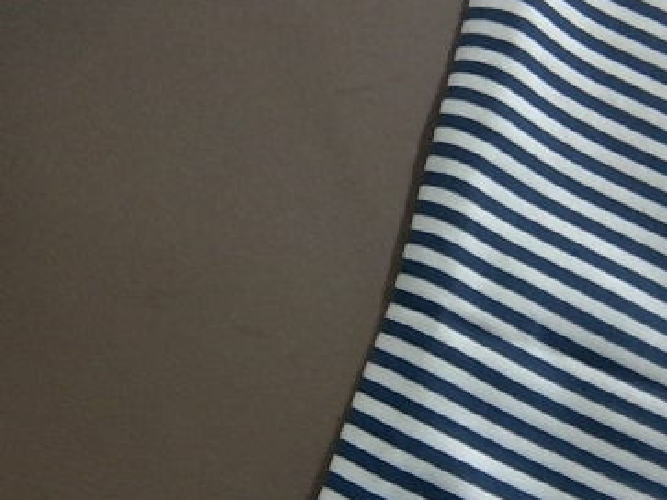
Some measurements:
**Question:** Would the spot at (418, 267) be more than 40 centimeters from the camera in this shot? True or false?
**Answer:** False.

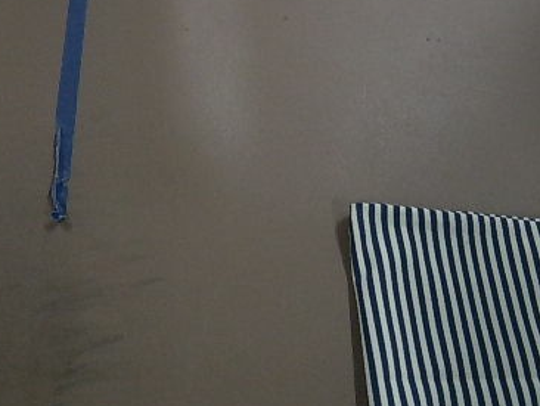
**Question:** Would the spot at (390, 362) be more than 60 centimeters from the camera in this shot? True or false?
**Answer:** False.

